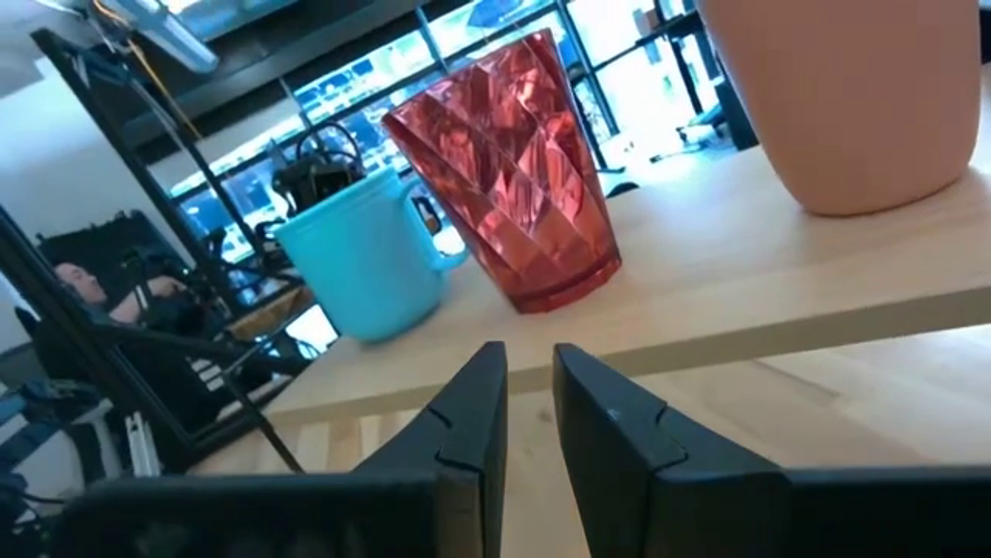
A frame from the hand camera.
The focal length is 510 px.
shallower of the long light-wood shelf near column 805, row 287 and the handle:
the long light-wood shelf
physical length of the faceted translucent red tumbler:
11.1 centimetres
farther target (the faceted translucent red tumbler, the plain orange-brown cup):
the faceted translucent red tumbler
width across the faceted translucent red tumbler:
6.9 centimetres
viewer distance to the pale wooden worktop:
28.0 centimetres
